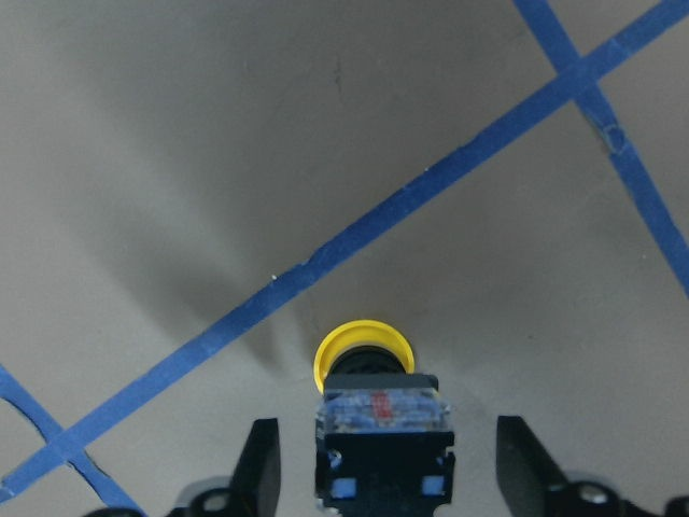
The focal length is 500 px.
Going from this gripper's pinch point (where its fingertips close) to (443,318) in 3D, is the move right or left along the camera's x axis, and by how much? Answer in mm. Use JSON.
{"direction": "right", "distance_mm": 25}

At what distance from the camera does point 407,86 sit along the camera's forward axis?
7.01 inches

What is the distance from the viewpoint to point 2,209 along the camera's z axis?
7.00 inches

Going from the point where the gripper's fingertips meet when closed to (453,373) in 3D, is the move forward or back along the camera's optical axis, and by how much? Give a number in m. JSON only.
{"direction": "forward", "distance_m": 0.041}

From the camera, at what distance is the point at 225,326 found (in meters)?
0.19

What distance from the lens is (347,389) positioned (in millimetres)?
144

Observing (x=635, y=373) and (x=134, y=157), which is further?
(x=635, y=373)

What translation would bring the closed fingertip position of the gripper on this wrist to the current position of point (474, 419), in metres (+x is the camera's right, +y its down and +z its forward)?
(0.040, 0.008, 0.046)

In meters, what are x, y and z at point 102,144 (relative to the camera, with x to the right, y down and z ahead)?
(-0.086, -0.041, 0.176)

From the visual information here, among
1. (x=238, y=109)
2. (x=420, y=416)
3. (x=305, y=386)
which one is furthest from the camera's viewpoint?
(x=305, y=386)

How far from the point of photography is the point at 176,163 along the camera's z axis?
178 mm

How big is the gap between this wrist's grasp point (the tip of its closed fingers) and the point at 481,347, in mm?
62

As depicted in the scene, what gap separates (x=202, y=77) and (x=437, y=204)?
9.5 centimetres

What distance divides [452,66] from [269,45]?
65mm

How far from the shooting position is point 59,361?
191mm

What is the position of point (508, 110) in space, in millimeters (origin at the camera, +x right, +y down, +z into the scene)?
(59, -55, 182)

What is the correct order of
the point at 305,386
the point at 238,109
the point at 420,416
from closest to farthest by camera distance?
the point at 420,416 < the point at 238,109 < the point at 305,386

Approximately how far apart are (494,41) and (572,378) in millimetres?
136

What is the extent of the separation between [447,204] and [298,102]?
6.6 cm

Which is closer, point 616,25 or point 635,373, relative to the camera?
point 616,25

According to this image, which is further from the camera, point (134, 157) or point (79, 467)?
point (79, 467)

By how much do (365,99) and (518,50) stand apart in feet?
0.19

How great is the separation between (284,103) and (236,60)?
0.071 ft

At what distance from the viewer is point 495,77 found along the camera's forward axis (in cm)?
17.9

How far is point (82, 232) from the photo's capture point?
181 millimetres

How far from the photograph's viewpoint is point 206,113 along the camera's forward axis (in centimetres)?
17.6

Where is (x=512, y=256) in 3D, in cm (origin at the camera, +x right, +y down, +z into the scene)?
(6.4, -0.1, 19.3)
